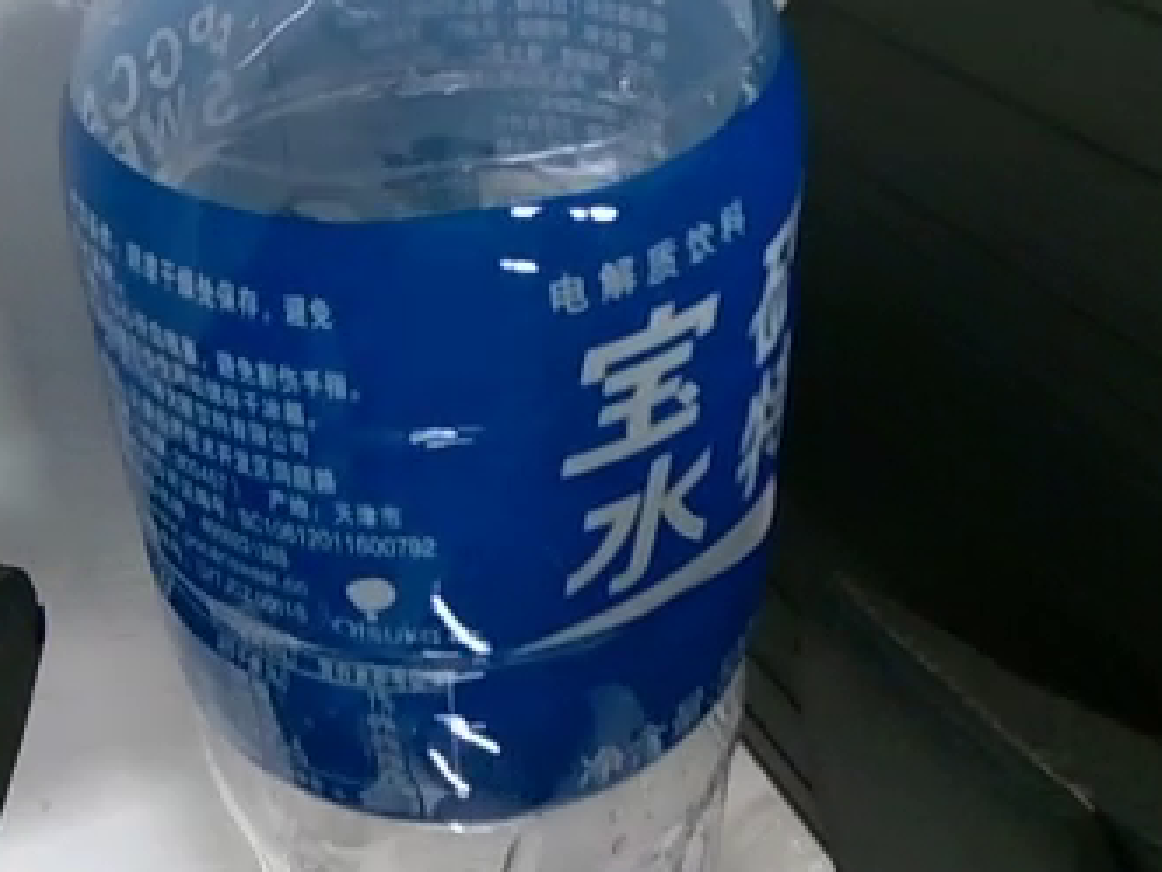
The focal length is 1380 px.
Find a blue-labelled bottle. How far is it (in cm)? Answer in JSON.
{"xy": [435, 103], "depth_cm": 9.5}
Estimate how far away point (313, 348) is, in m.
0.095
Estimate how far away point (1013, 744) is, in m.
0.095
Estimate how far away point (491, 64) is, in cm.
9.7
